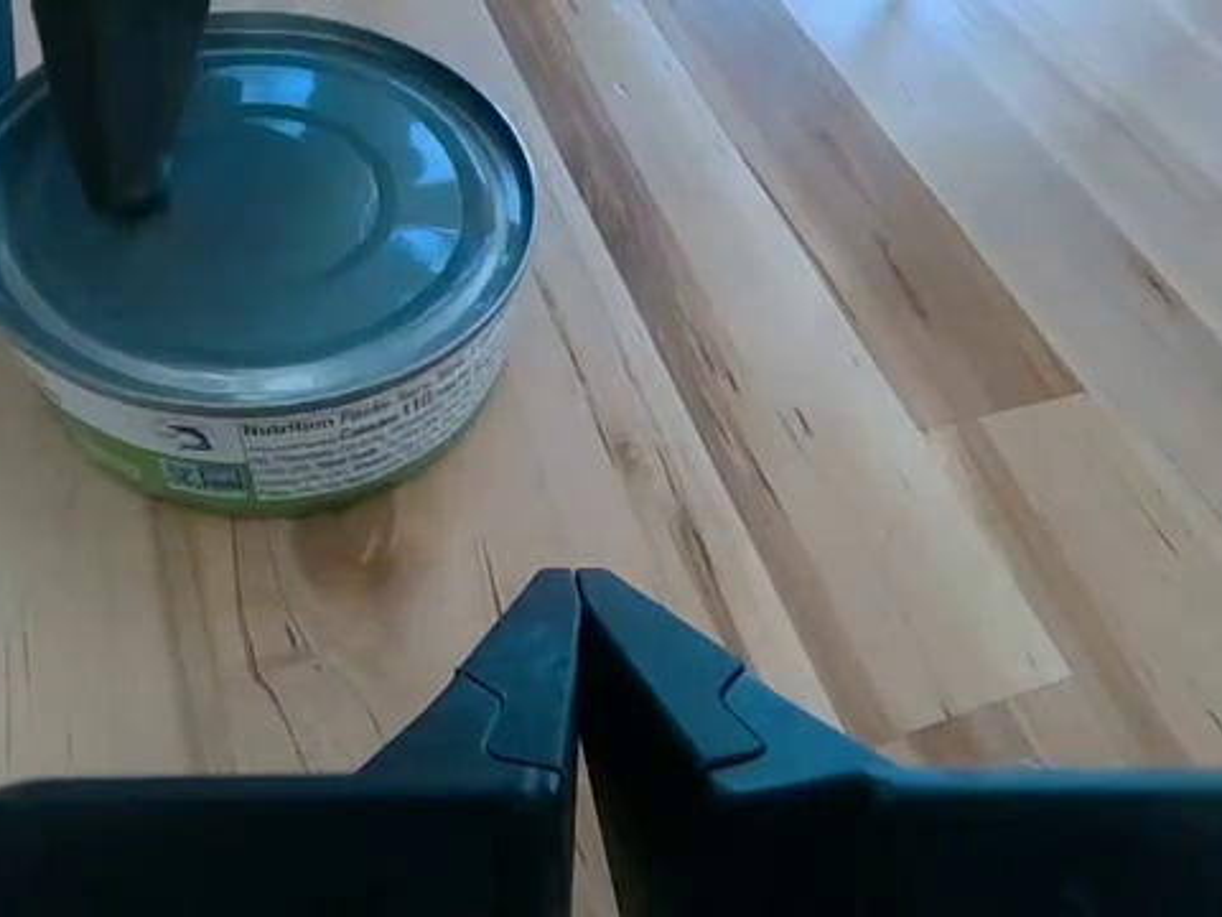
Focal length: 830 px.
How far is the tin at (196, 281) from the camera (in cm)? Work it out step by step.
Real size ~ 8.6 cm
Edge pixels: (7, 340), (530, 178)
Size in pixels = sqrt((530 - 7)**2 + (340 - 178)**2) = 548 px
Distance = focal length * real size / size in pixels = 830 * 8.6 / 548 = 13.0 cm
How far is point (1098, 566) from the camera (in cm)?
14.9
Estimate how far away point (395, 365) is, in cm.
12.3
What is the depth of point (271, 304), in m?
0.126
